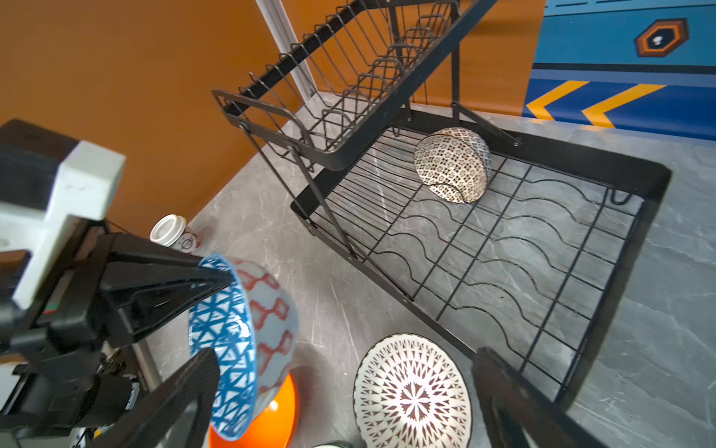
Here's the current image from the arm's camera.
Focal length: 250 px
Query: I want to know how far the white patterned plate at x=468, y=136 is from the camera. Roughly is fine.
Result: 33 centimetres.
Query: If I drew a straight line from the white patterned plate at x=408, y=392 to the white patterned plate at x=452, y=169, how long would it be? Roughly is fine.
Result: 28 centimetres.
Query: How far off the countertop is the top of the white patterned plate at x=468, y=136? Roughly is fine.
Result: 12 centimetres.
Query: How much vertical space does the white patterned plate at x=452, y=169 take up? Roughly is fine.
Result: 11 centimetres.
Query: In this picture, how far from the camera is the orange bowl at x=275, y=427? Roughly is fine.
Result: 31 centimetres.
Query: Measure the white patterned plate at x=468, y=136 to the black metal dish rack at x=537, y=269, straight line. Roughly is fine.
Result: 18 centimetres.
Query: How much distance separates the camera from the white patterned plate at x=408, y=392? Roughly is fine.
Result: 29 centimetres.
